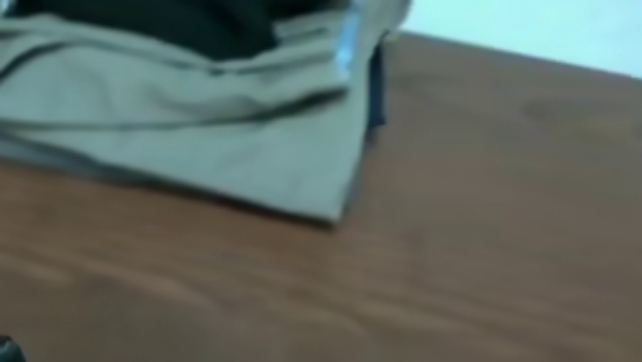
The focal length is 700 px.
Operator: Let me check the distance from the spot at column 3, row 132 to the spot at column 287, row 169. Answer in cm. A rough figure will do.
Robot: 15 centimetres
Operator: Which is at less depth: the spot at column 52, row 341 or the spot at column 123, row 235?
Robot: the spot at column 52, row 341
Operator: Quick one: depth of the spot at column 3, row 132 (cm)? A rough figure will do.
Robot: 36 centimetres
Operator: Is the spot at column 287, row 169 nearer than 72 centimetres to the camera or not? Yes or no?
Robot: yes
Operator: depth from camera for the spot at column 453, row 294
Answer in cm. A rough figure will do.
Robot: 36 centimetres
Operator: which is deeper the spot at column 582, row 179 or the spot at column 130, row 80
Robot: the spot at column 582, row 179
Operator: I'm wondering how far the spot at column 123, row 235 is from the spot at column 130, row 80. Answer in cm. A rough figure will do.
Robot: 8 centimetres
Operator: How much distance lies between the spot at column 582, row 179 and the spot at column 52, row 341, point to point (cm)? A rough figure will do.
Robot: 34 centimetres
